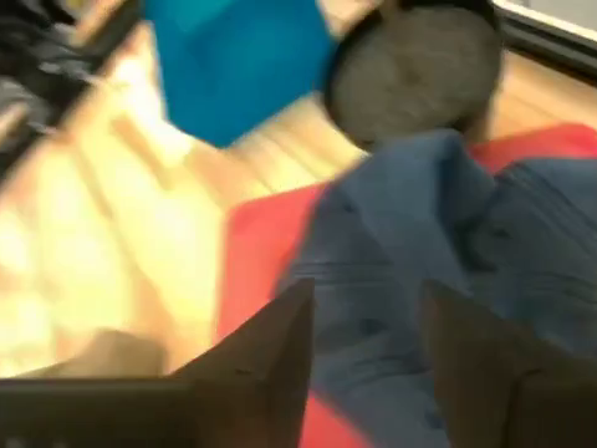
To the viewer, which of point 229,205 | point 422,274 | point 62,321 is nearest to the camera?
point 422,274

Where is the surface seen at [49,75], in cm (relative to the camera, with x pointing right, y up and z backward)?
(-37.7, 22.6, -64.1)

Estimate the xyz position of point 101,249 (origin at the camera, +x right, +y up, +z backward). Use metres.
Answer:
(-0.233, -0.031, -0.497)

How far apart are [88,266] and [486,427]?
51.4cm

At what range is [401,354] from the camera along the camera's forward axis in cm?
18.1

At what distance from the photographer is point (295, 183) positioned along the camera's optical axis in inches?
15.19

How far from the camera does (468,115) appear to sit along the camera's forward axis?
8.88 inches

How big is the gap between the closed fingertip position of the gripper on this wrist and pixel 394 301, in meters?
0.079

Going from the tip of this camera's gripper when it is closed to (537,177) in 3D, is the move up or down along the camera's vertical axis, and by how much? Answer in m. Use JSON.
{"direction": "up", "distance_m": 0.041}

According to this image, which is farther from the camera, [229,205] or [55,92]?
[55,92]

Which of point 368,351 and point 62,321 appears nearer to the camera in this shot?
point 368,351

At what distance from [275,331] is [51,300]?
531 mm

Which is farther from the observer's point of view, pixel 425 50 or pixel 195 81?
pixel 195 81

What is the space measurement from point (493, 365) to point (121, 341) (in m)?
0.363

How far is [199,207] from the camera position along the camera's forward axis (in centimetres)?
43.8

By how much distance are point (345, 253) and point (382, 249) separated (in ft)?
0.067

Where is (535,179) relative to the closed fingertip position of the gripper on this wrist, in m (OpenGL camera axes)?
(0.090, 0.040, -0.070)

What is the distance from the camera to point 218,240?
409 millimetres

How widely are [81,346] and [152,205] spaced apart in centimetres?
17.0

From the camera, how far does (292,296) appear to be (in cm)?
9.0

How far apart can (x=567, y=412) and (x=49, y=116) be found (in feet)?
2.526

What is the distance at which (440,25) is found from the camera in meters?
0.259

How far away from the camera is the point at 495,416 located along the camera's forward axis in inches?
2.51

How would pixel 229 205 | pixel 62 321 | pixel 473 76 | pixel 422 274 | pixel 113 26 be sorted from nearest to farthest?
1. pixel 422 274
2. pixel 473 76
3. pixel 229 205
4. pixel 62 321
5. pixel 113 26

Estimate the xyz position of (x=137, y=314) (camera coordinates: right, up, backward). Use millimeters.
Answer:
(-165, -93, -428)

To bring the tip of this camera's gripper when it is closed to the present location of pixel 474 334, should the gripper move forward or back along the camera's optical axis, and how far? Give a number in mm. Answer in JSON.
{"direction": "back", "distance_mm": 37}

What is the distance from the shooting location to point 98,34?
0.678 m
